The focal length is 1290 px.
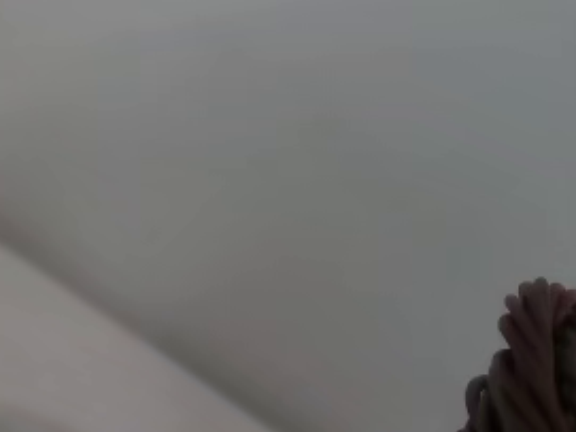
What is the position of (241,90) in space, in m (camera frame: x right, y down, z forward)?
(-0.014, -0.038, 0.392)

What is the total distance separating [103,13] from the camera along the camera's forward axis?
37.1 cm

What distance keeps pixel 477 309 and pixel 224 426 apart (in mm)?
100

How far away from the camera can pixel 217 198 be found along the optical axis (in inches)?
16.45

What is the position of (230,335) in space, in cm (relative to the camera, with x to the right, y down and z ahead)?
(-2.0, 4.2, 45.7)

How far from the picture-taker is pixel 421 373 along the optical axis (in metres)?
0.48

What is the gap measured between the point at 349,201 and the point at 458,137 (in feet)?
0.14

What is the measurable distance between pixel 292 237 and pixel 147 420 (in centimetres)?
7.7

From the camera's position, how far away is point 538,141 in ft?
1.37

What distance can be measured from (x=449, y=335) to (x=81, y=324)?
0.13 meters

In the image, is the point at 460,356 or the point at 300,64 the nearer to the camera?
the point at 300,64

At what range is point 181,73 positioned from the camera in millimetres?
386

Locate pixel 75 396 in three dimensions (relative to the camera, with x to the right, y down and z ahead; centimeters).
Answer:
(-6.6, 5.7, 40.5)

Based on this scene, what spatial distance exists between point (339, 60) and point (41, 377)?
13.3 cm

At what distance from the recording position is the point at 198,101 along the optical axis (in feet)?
1.29

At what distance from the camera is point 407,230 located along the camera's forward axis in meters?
0.43

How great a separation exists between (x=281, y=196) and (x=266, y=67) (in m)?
0.05

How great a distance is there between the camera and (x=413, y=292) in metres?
0.45

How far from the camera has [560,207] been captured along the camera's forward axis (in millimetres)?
435
